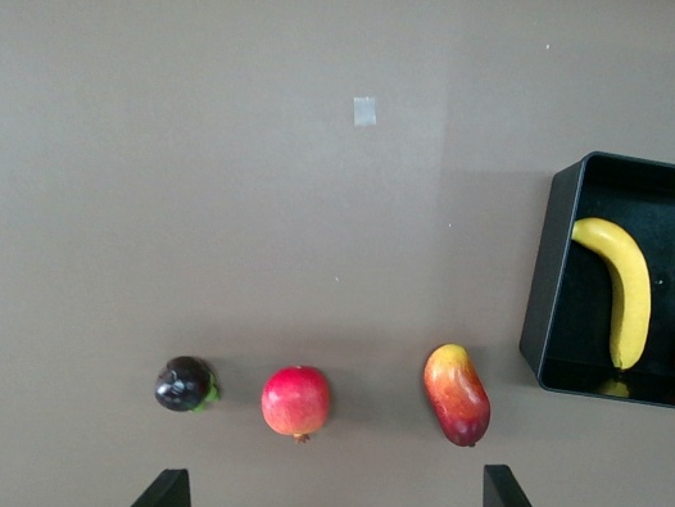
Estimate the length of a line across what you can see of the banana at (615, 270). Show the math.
Physical span ~ 16.2 cm
Endpoints: (599, 218), (642, 351)
Span in the image = sqrt((642 - 599)**2 + (351 - 218)**2) = 140 px
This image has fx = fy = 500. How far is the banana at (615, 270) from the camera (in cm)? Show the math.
Depth = focal length * physical span / span in the image = 500 * 16.2 / 140 = 57.9 cm
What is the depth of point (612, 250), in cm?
54.6
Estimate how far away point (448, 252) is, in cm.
58.1
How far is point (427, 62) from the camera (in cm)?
54.8
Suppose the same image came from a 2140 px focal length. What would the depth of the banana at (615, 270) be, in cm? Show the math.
Depth = focal length * physical span / span in the image = 2140 * 16.2 / 140 = 247.6 cm
